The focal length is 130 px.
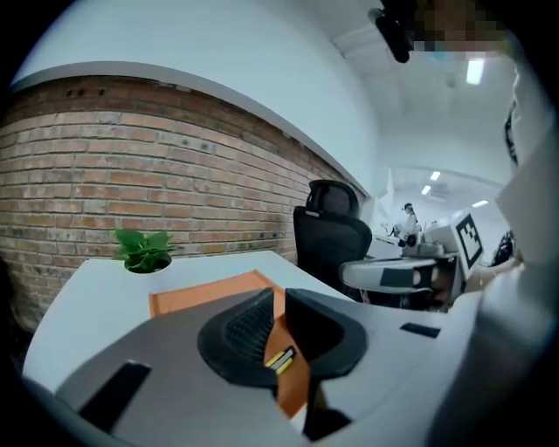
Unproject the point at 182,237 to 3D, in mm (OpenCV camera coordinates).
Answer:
(-455, 71, 530)

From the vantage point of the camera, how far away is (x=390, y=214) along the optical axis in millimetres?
4289

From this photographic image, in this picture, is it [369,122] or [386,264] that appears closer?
[386,264]

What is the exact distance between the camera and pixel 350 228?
48.9 centimetres

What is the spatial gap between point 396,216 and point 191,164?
6163mm

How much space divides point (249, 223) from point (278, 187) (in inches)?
11.77

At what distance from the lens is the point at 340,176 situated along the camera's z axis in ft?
4.507

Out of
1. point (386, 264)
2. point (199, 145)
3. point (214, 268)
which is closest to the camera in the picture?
point (386, 264)

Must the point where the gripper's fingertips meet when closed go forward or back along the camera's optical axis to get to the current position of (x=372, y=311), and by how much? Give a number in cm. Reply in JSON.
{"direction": "back", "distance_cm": 5.6}

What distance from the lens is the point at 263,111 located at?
0.530 meters

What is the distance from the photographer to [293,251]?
109.3 centimetres

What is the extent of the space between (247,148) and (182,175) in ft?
1.171

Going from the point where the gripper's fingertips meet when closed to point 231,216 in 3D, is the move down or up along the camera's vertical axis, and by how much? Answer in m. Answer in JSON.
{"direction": "up", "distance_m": 0.089}

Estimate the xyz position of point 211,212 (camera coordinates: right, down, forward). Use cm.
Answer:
(-33.3, -5.0, 60.1)

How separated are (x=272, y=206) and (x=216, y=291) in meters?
0.666

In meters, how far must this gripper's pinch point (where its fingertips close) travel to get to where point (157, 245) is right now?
0.289

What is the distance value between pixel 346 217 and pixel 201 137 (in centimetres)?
72.2

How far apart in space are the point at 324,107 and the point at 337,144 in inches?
12.53

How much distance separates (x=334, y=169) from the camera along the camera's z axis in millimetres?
1255

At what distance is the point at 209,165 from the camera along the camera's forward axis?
542 mm

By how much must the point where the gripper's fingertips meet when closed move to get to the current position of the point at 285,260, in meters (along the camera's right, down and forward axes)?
(0.017, 0.129, 0.509)

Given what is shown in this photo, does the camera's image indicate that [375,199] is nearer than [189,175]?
No

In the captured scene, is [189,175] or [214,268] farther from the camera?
[189,175]

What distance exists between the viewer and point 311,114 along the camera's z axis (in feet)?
2.295

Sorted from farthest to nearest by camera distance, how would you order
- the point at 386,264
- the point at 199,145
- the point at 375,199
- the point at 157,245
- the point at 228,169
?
1. the point at 375,199
2. the point at 228,169
3. the point at 199,145
4. the point at 157,245
5. the point at 386,264

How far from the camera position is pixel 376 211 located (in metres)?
2.228

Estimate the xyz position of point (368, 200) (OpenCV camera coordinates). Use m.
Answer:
(1.638, -0.417, 2.173)
